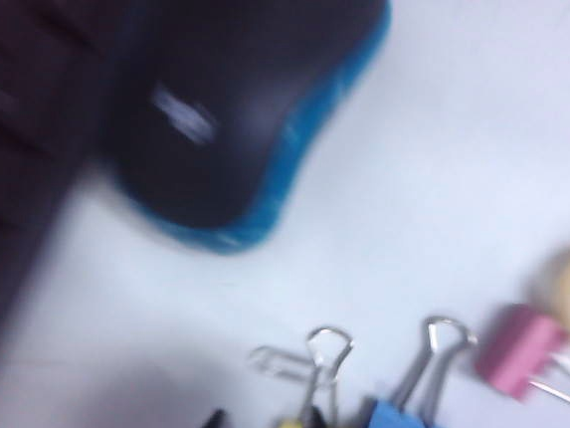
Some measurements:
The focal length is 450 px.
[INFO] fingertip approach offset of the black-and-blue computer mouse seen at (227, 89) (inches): 1.7
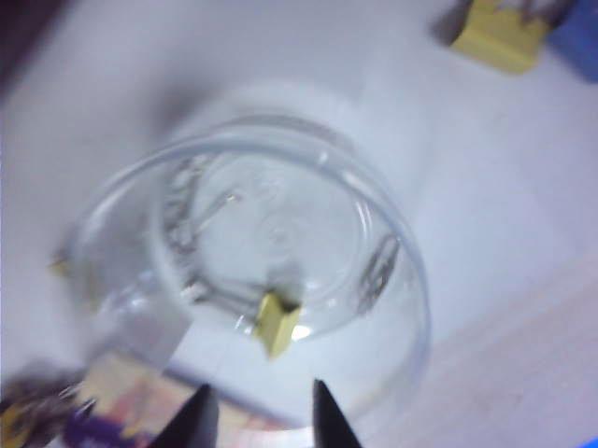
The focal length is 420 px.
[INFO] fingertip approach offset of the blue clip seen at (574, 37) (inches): 3.0
